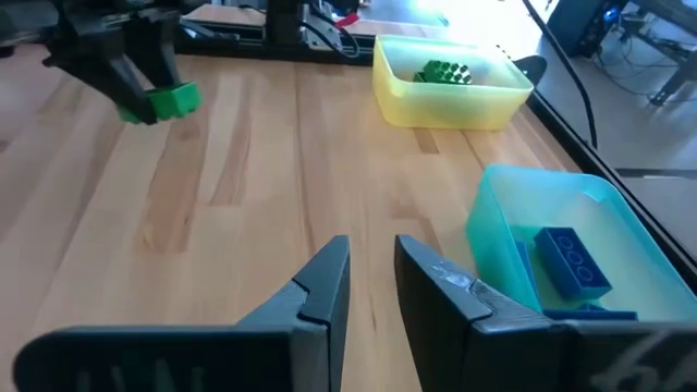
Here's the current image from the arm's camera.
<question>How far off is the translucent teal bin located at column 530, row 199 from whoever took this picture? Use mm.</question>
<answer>335 mm</answer>
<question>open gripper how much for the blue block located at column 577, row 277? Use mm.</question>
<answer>41 mm</answer>
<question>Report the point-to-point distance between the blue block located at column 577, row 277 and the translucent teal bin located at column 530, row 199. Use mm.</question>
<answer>78 mm</answer>
